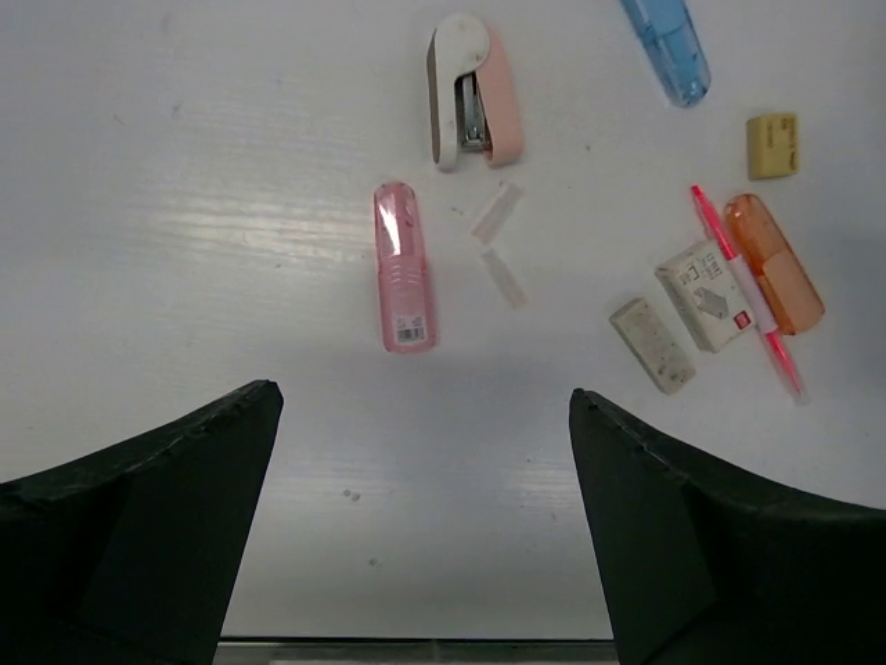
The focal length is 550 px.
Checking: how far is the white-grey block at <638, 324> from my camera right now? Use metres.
0.289m
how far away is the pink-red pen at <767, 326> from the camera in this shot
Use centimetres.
30.1cm
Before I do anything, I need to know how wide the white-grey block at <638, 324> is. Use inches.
0.9in
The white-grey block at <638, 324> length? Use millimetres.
55mm
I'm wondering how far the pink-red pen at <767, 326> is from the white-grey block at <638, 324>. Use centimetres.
7.8cm
